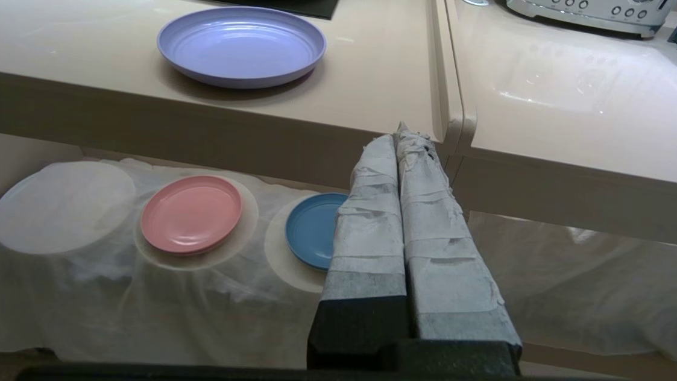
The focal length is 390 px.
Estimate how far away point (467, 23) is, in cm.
66.7
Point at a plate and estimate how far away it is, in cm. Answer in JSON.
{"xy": [242, 44], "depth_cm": 50.9}
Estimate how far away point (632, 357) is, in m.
0.84
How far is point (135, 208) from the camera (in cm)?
80.3
